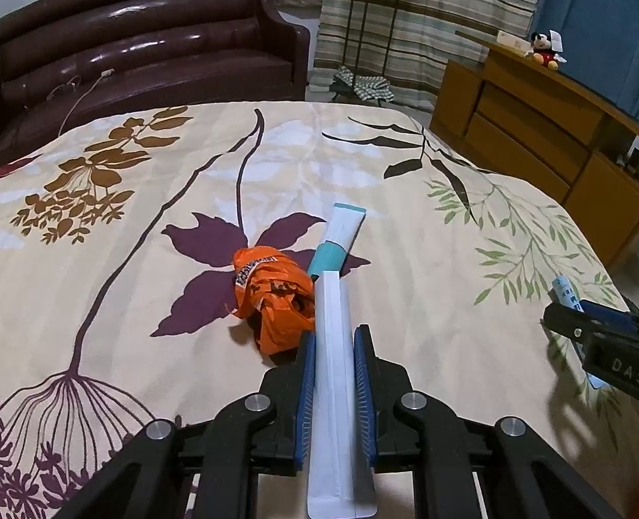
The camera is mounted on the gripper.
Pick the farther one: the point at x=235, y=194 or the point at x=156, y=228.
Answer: the point at x=235, y=194
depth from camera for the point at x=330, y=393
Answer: 10.1 centimeters
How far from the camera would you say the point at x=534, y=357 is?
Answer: 16.3 centimeters
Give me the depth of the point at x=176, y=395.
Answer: 13.1 centimeters
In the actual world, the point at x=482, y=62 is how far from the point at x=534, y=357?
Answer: 214.2 centimeters
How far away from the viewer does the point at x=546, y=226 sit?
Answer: 25.9 centimeters
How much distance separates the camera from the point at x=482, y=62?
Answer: 159.0 centimeters
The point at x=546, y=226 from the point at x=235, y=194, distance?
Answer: 28.6 centimeters
